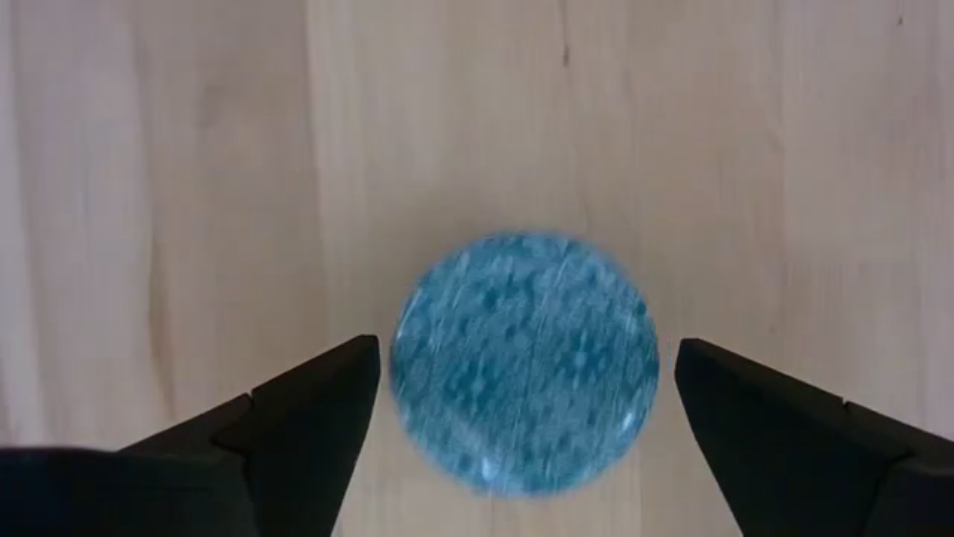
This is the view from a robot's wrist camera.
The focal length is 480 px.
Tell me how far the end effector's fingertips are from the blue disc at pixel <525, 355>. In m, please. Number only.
0.002
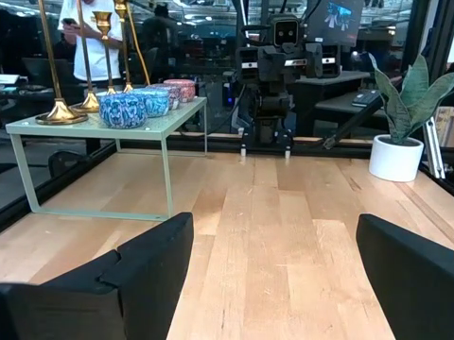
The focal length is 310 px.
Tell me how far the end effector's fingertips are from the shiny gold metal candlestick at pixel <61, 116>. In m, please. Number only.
0.426
